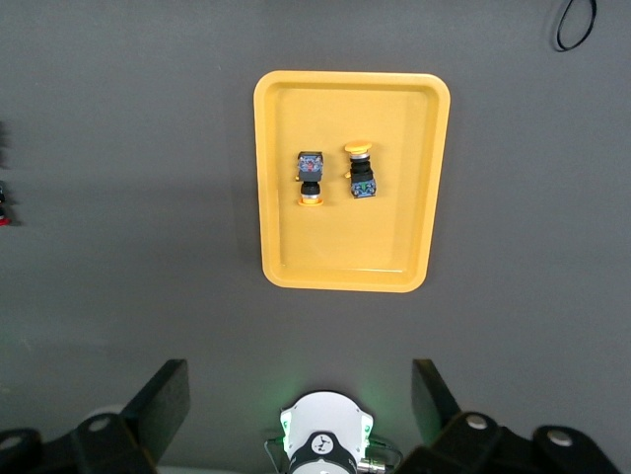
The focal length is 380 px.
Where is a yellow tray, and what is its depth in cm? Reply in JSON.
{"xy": [271, 178], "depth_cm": 58.1}
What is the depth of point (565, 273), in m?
0.628
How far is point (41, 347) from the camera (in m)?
0.768
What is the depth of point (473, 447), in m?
0.093
